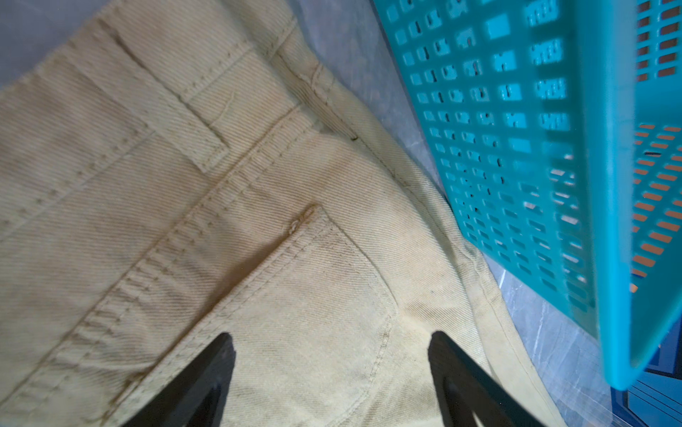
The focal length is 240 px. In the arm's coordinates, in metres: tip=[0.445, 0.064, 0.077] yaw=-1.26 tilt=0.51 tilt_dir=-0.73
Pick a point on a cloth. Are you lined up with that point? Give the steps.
Cloth: at (214, 199)
Going straight down, the gripper lands at: (295, 281)
Error right in the image ≈ -0.038 m
Error up in the image ≈ 0.049 m
Image right, in the arm's axes = (cos(yaw), sin(yaw)) = (cos(-1.26), sin(-1.26)) = (0.306, -0.952)
Image up, in the arm's axes = (-sin(yaw), cos(yaw)) = (0.952, 0.306)
Move = error right × image right + error up × image up = -0.038 × (0.306, -0.952) + 0.049 × (0.952, 0.306) = (0.035, 0.051) m
Goal = tip + move = (0.445, 0.064) + (0.035, 0.051) = (0.480, 0.115) m
Length of the move = √(0.035² + 0.051²) = 0.062 m
Lined up (within 0.02 m)? 0.062 ≥ 0.02, so no
